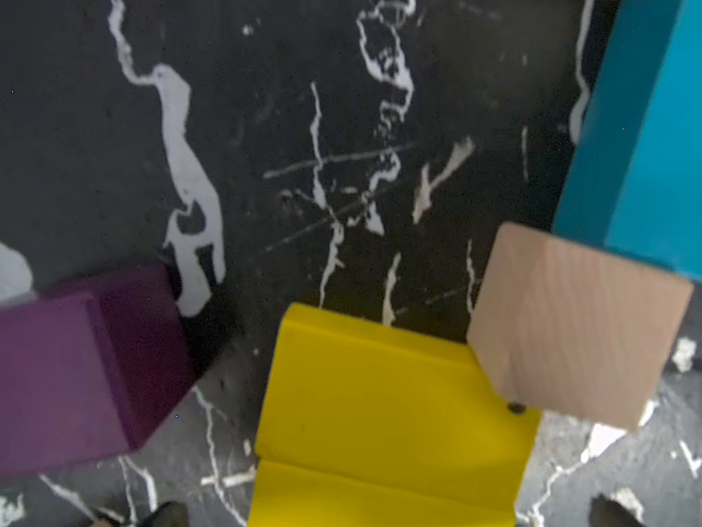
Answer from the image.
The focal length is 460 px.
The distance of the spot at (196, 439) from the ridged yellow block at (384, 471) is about 49 millimeters.
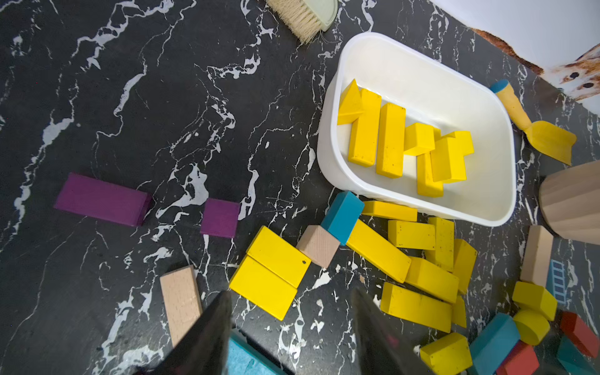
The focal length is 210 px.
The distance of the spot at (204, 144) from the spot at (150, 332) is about 165 millimeters.
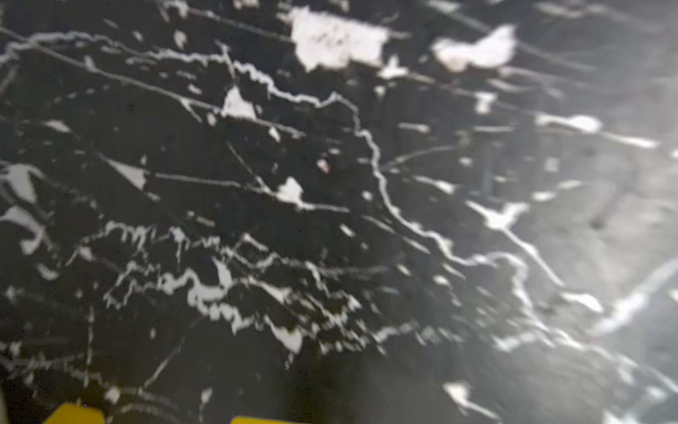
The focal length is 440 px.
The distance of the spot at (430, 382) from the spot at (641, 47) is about 76 millimeters.
